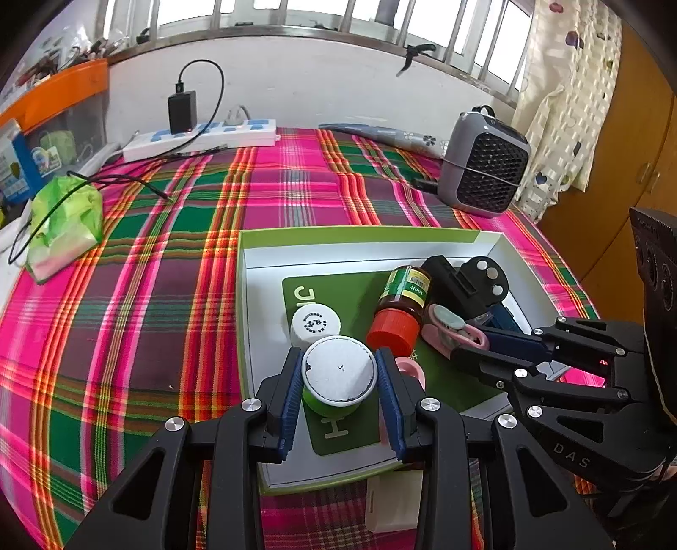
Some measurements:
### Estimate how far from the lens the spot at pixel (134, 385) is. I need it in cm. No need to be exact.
~11 centimeters

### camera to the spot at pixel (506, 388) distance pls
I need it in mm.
~108 millimeters

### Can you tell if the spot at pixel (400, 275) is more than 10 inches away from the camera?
no

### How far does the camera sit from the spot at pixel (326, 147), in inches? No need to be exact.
~14 inches

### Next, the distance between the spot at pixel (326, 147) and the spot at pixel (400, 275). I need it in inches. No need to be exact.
~12 inches

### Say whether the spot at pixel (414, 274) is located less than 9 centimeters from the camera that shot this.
no

